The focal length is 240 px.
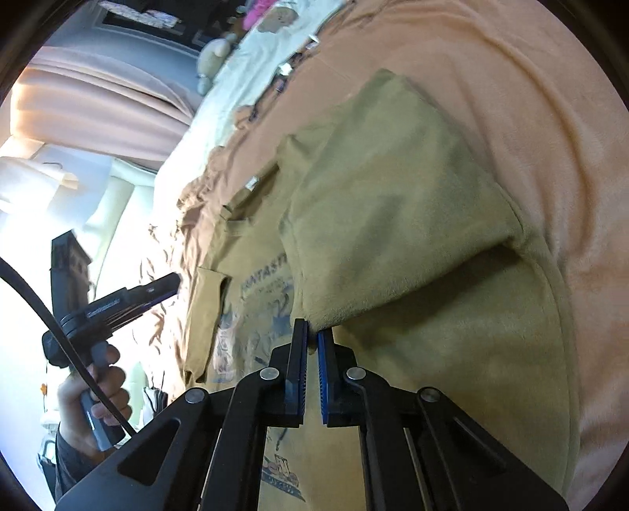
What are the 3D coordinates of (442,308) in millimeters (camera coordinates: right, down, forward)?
(68, 21, 121)

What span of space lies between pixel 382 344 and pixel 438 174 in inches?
3.89

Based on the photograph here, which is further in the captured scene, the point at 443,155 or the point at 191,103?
the point at 191,103

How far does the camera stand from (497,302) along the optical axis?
0.100m

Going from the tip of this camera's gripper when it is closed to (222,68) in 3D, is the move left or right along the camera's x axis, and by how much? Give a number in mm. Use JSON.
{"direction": "left", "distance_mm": 482}

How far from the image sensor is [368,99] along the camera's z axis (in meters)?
0.170

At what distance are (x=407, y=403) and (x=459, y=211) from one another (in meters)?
0.086

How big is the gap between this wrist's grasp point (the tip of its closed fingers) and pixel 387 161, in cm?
10.9

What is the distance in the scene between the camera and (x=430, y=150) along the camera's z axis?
0.119 metres

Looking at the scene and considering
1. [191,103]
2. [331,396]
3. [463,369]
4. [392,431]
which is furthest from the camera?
[191,103]

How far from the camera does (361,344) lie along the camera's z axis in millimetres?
146

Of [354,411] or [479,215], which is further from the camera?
[479,215]

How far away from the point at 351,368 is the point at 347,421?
2.0 cm

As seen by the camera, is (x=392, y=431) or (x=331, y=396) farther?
(x=331, y=396)

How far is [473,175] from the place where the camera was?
0.104 metres

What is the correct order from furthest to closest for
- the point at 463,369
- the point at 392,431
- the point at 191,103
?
the point at 191,103 > the point at 463,369 > the point at 392,431

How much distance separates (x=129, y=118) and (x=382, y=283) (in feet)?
5.255

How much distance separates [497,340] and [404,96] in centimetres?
16.9

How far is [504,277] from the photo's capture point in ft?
0.329

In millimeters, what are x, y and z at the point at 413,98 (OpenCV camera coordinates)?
(71, -121, 140)

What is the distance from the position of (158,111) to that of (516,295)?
1.539 m

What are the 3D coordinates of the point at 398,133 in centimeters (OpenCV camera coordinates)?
(5.4, -8.6, 13.9)

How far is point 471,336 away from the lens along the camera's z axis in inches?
4.13

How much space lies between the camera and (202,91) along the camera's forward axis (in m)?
0.998

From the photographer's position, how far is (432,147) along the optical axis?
0.391ft

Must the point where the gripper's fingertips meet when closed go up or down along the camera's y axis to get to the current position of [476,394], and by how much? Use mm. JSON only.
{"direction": "down", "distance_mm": 26}

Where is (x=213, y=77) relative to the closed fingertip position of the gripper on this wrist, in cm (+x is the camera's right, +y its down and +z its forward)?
(-53.5, -105.7, 85.7)
